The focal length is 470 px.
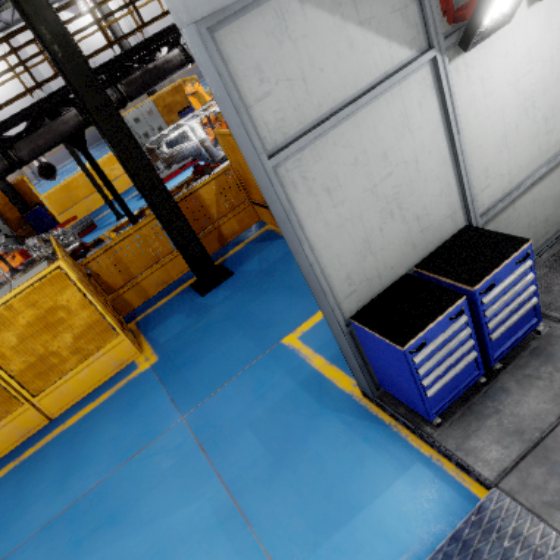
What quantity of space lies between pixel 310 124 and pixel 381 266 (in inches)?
63.2

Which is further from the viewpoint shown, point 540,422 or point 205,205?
point 205,205

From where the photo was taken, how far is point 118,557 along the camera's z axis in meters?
5.31

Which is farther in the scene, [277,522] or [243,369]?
[243,369]

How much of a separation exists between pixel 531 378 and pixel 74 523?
6.01m

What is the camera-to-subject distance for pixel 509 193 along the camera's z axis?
18.1ft

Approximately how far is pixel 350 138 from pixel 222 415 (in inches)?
163

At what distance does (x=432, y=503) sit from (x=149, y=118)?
68.4 feet

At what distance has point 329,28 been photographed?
396 centimetres

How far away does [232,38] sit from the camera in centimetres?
363

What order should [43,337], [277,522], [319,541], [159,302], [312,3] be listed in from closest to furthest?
[312,3], [319,541], [277,522], [43,337], [159,302]

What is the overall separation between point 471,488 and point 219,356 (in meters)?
4.61

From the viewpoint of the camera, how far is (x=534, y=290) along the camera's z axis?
4690mm

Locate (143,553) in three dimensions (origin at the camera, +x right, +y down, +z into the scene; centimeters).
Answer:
(-160, 321, 520)

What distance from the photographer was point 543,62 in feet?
17.0

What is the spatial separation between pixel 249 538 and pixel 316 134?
408cm

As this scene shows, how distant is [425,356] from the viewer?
13.7 feet

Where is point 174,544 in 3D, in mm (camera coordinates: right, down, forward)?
(-1221, 3060, 5117)

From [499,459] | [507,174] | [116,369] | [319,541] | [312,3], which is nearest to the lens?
[312,3]

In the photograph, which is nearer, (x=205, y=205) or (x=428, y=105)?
(x=428, y=105)

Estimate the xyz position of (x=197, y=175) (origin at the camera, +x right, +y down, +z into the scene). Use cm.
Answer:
(-279, -345, 1679)

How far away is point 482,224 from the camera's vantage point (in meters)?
5.36

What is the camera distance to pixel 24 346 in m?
7.99
